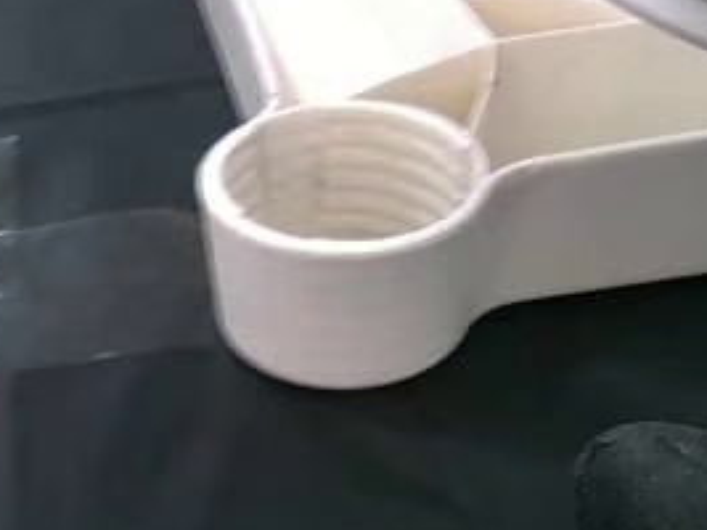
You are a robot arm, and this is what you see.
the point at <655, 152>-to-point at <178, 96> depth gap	11 cm
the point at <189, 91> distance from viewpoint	35 cm
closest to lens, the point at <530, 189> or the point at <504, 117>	The point at <530, 189>
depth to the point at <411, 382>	24 cm
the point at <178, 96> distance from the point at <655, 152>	16 cm
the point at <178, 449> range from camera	22 cm
